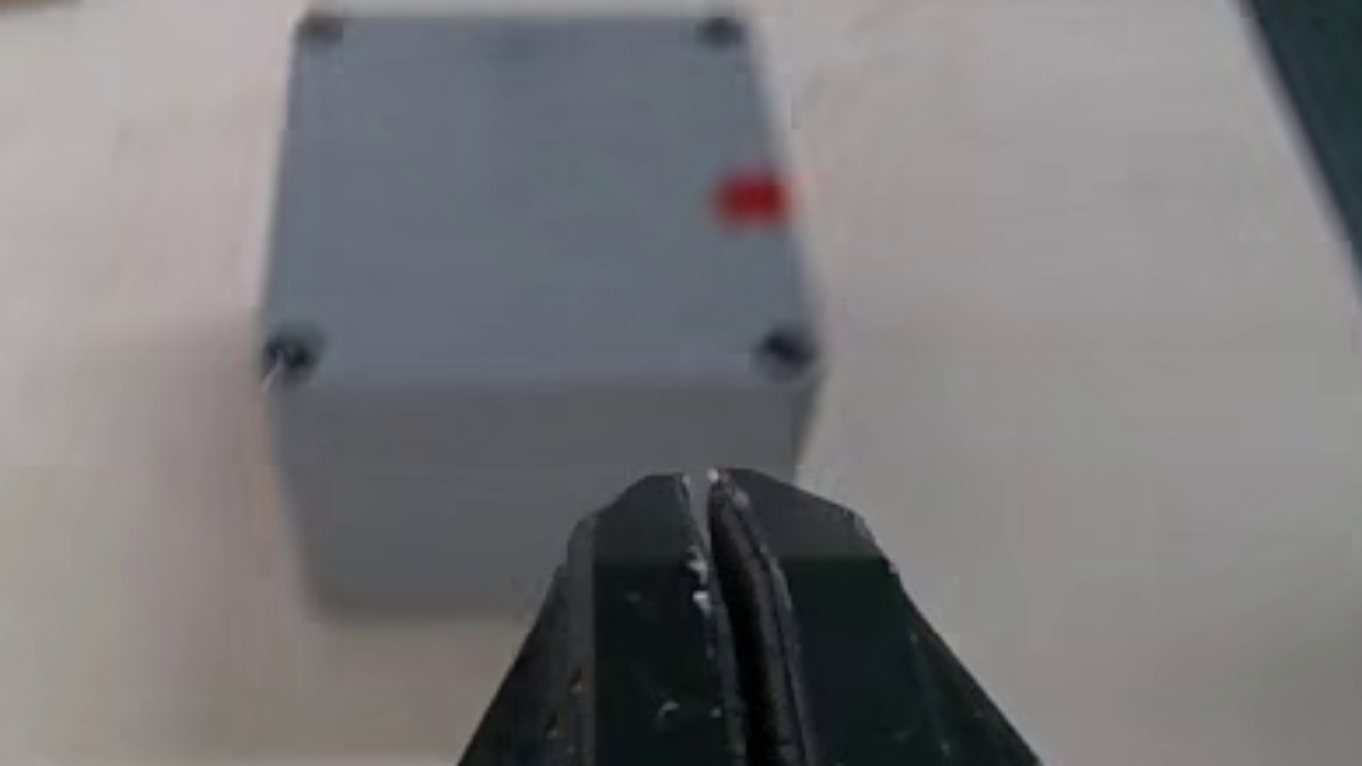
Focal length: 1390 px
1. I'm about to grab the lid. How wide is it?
2.8 inches
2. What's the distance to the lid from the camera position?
7.5 inches
